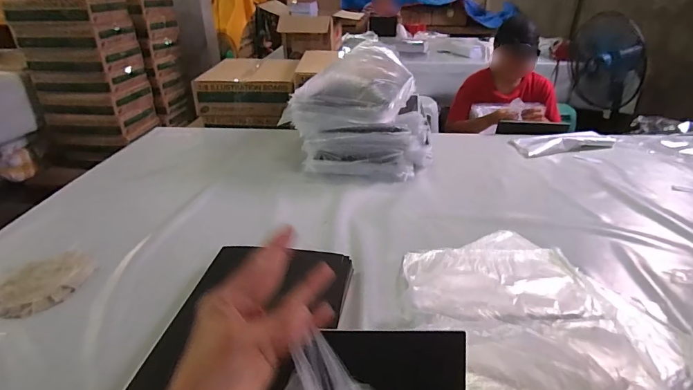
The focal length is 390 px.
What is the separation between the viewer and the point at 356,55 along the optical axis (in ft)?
4.29

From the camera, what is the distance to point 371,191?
1134 mm

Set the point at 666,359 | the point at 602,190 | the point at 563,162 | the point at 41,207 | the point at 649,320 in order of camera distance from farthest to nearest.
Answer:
the point at 563,162 > the point at 602,190 > the point at 41,207 > the point at 649,320 > the point at 666,359

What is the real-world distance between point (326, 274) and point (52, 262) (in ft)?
2.57

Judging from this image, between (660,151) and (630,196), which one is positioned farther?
(660,151)

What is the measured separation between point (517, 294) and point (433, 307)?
163mm

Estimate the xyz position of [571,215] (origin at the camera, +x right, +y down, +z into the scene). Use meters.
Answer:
(0.588, 0.053, 1.028)

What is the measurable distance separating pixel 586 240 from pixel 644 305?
230 mm

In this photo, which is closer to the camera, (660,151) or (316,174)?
(316,174)

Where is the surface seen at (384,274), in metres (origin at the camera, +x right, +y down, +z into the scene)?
(0.078, 0.161, 0.795)

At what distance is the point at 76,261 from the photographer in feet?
2.74

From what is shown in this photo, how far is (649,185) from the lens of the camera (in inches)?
46.27

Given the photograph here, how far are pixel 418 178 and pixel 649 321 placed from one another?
2.139 ft

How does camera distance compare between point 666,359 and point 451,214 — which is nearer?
point 666,359

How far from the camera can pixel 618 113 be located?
2.25 meters

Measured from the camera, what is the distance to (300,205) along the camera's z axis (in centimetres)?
104.3

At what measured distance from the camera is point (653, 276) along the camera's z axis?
0.79 m

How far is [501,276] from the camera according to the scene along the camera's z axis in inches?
31.36

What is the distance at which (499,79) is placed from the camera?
5.639 feet

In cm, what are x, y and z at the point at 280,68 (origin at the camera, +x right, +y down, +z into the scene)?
(-31.8, -60.7, 189.3)

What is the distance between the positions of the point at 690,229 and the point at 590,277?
371 mm

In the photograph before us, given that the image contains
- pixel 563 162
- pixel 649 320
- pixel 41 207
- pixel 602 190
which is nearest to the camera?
pixel 649 320

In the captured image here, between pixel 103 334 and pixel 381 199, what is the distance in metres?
0.70
